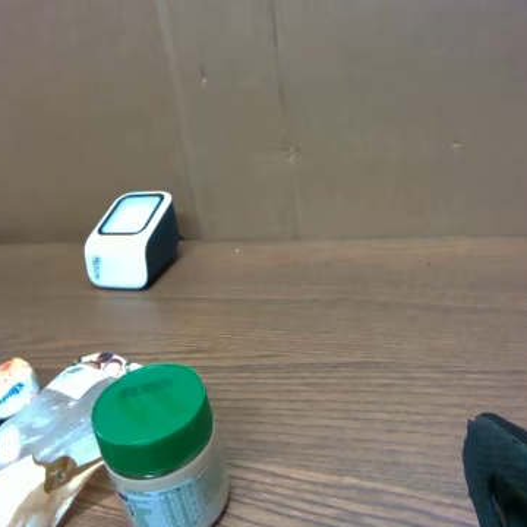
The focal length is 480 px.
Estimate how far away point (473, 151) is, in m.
0.535
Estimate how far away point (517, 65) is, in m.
0.485
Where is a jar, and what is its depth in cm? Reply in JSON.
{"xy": [152, 417], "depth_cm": 25.5}
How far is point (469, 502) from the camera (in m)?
0.270
